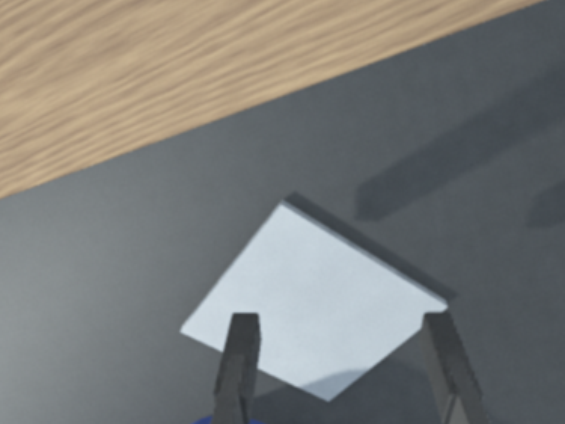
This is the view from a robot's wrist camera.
Tell me if the point at (24, 156) is farther away than the point at (193, 275). Return a boolean.

False

What is the depth value of the point at (430, 33)? Tell me briefly.

4.8 inches.

Can you measure the tile at pixel (314, 304) to the point at (44, 212)? Tell me briefly.

Best guess: 5.1 inches.

Report the point-to-point distance between the point at (311, 151) and the point at (193, 275). Tell me briefly.

~3.4 inches

Calculate the distance from the point at (24, 156) to the point at (32, 199). Tell me briefly.

~0.8 inches

Taking depth into account, what's the distance between the point at (398, 222) and the point at (430, 33)? Tell me briefly.

That's roughly 3.0 inches.

